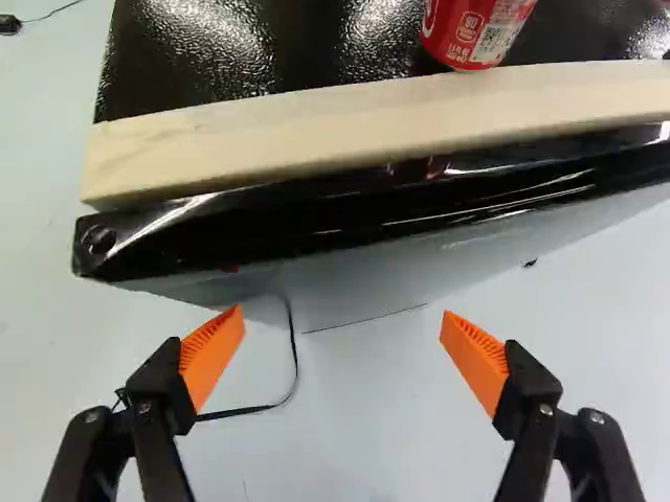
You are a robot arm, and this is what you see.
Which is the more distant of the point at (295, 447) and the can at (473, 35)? The point at (295, 447)
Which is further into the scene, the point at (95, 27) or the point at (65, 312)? The point at (95, 27)
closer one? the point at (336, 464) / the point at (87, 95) The point at (336, 464)
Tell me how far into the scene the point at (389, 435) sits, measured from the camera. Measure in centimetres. ~79.4 centimeters
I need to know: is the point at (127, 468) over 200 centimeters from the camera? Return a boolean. False
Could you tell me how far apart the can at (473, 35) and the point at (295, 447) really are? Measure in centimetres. ~95.6 centimeters
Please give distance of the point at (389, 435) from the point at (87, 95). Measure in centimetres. ~193.7 centimeters
